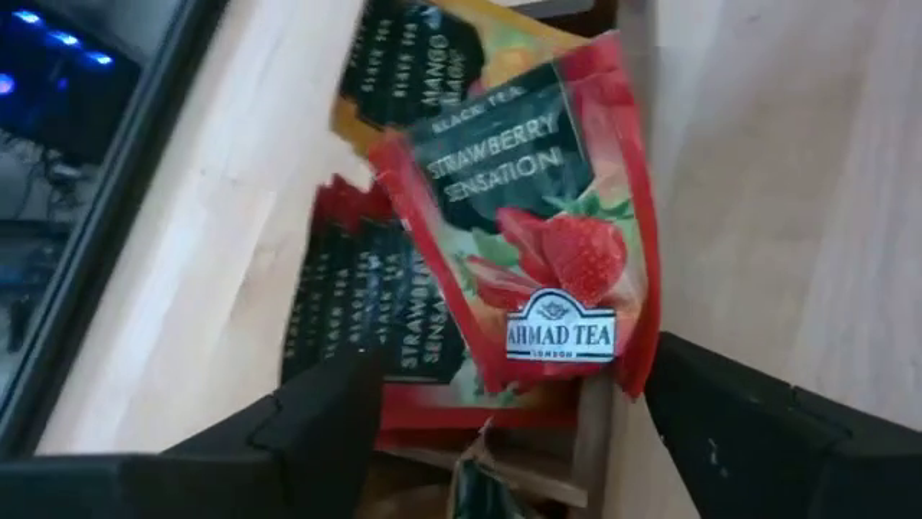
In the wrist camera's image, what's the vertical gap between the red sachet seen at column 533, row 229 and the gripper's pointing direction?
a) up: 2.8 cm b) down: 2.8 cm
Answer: a
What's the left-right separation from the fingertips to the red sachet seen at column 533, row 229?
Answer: Right: 0.5 cm.
